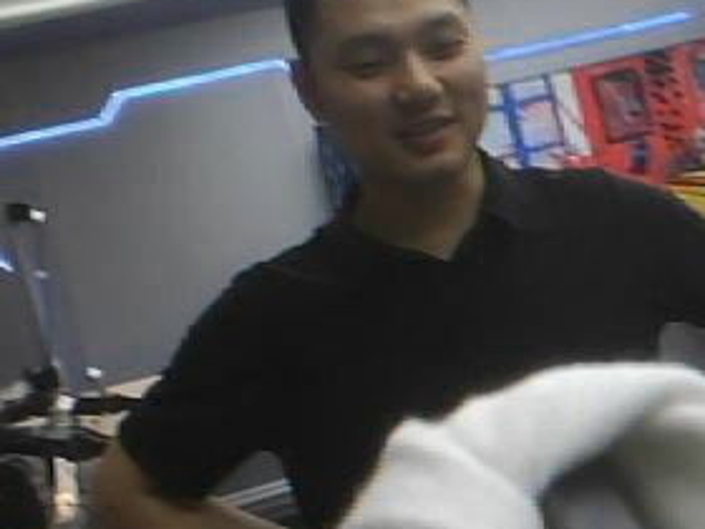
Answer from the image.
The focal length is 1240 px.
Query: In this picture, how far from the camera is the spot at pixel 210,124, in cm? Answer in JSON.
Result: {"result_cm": 392}
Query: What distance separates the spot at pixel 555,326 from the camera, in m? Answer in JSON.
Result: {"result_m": 0.96}
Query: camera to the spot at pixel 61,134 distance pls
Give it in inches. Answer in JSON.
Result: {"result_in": 153}
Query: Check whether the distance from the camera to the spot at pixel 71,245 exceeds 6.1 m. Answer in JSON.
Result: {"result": false}
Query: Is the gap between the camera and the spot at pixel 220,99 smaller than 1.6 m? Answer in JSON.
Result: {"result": false}
